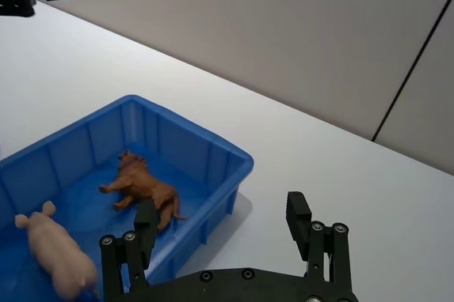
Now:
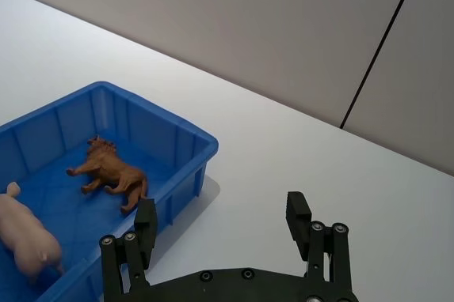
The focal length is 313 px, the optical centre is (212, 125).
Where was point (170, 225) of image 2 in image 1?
[204, 245]
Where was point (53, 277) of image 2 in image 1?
[88, 300]
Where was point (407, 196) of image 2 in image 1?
[450, 216]
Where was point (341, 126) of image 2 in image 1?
[373, 139]
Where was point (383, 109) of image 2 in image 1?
[420, 122]
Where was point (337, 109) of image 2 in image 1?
[369, 122]
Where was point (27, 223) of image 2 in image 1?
[64, 245]
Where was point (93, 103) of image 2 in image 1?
[123, 116]
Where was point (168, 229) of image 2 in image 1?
[202, 249]
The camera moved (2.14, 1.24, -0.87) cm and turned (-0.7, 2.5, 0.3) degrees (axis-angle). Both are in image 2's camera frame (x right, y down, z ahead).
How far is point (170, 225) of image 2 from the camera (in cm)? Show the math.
Same point in image 1: (204, 245)
Lens distortion: small
Without the rotation = (204, 245) rotated by (0.7, -2.5, -0.3) degrees = (191, 241)
Parallax in x = 191 - 170 = 21 px
Pixels from centre = 191 - 212 = -21 px
Depth = (focal length × move right - pixels from centre × move ahead) / parallax = (313 × 2.14 - (-21) × (-0.87)) / 21 = (669.82 - 18.27) / 21 = 651.55 / 21 = 31.0 cm
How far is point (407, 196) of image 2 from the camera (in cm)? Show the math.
Same point in image 1: (450, 216)
Lens distortion: small
Without the rotation = (450, 216) rotated by (0.7, -2.5, -0.3) degrees = (429, 208)
Parallax in x = 429 - 407 = 22 px
Pixels from centre = 429 - 212 = 217 px
Depth = (focal length × move right - pixels from centre × move ahead) / parallax = (313 × 2.14 - 217 × (-0.87)) / 22 = (669.82 - (-188.79)) / 22 = 858.61 / 22 = 39.0 cm
